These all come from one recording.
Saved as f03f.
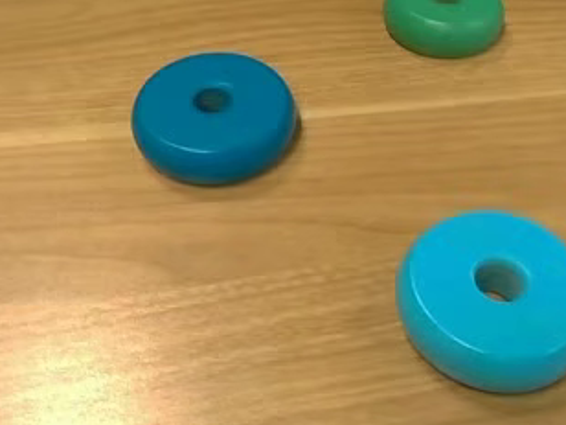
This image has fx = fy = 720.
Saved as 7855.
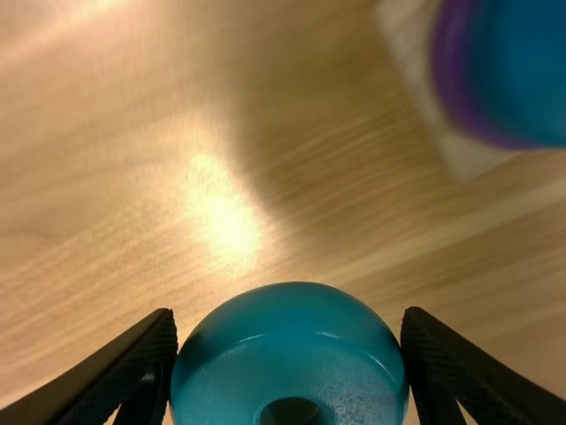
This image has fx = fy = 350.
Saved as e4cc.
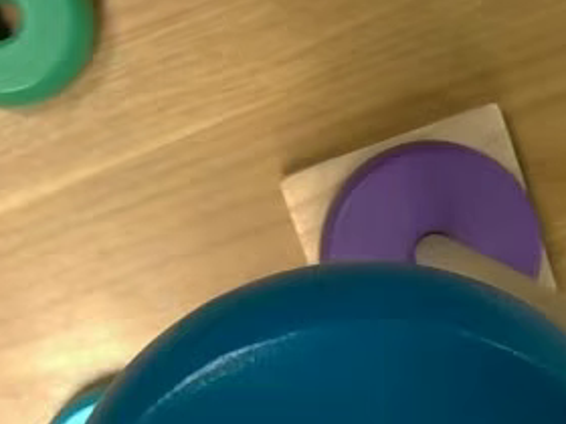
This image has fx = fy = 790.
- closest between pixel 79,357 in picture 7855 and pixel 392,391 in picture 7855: pixel 392,391 in picture 7855
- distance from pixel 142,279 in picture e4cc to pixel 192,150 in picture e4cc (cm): 5.2
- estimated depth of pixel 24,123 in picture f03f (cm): 31.1
